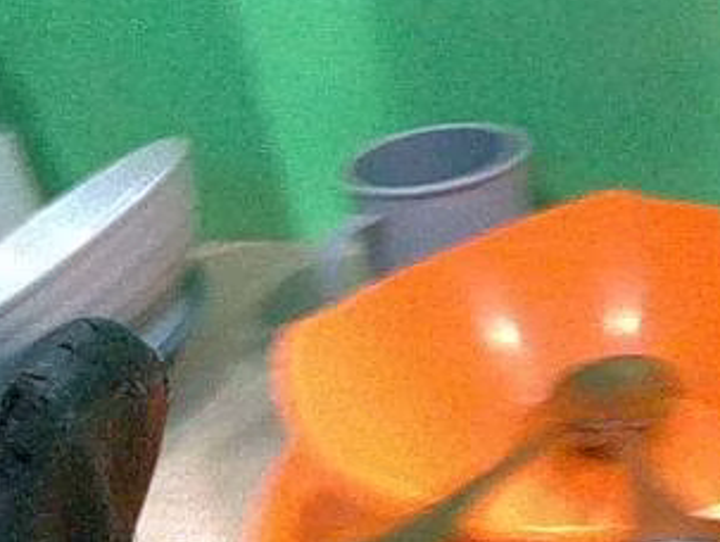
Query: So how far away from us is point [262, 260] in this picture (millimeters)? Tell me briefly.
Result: 554 millimetres.
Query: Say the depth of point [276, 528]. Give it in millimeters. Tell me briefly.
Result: That's 307 millimetres.
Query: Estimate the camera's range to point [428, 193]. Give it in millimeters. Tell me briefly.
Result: Roughly 379 millimetres from the viewpoint.
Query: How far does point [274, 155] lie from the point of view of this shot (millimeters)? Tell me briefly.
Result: Point [274, 155] sits about 549 millimetres away.
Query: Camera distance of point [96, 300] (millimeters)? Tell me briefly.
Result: The camera is 377 millimetres from point [96, 300].
